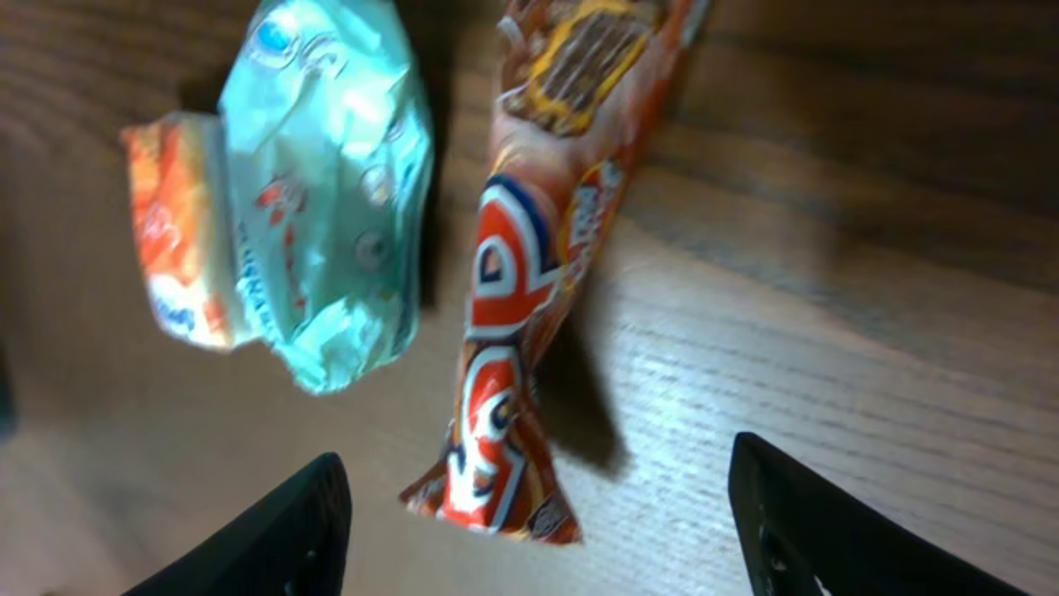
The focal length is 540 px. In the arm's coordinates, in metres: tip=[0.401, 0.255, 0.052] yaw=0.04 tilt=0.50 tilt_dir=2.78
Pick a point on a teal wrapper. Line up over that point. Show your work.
Teal wrapper: pixel (321, 98)
Going straight down, the gripper lands at: (625, 375)
Gap right in the picture: about -0.062 m
Gap up in the picture: about 0.071 m
Picture right, in the arm's axes = (cos(yaw), sin(yaw)) = (cos(0.04), sin(0.04)) = (0.999, 0.040)
Picture up, in the arm's axes = (-sin(yaw), cos(yaw)) = (-0.040, 0.999)
Move = gap right * picture right + gap up * picture up = -0.062 * (0.999, 0.040) + 0.071 * (-0.040, 0.999) = (-0.065, 0.068) m
Target = tip + move = (0.401, 0.255) + (-0.065, 0.068) = (0.336, 0.323) m
Length of the move = sqrt((-0.065)^2 + 0.068^2) = 0.094 m
Already lined up (within 0.02 m)? 0.094 >= 0.02, so no
